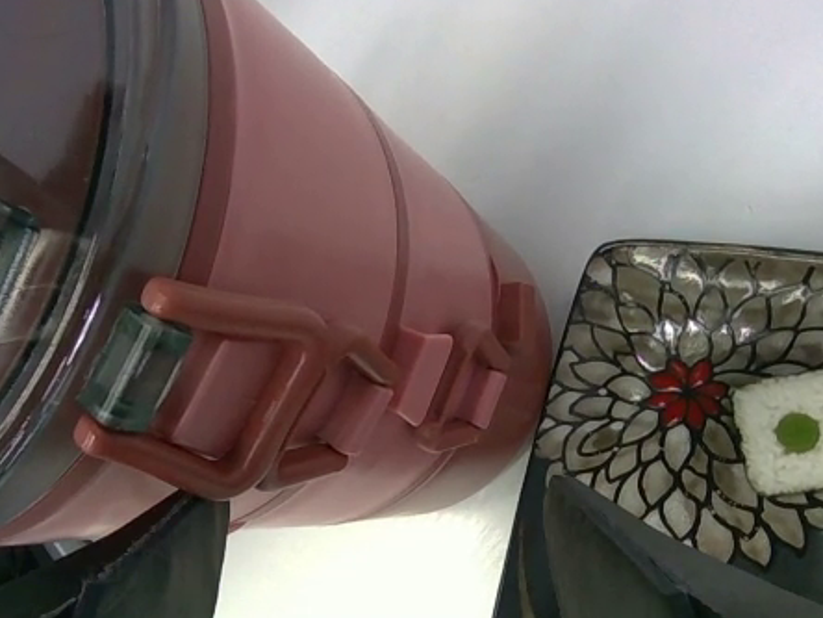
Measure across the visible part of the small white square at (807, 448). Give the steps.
Real size ≈ 4.0 cm
Edge pixels: (795, 376), (815, 489)
Size in the image = √((815 − 795)² + (489 − 376)²) = 115 px
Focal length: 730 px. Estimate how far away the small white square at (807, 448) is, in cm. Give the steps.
Depth = focal length × real size / size in the image = 730 × 4.0 / 115 = 25.4 cm
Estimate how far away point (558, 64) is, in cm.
34.2
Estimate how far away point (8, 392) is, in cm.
11.9
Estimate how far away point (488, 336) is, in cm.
22.5
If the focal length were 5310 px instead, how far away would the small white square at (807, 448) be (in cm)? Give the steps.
Depth = focal length × real size / size in the image = 5310 × 4.0 / 115 = 184.7 cm
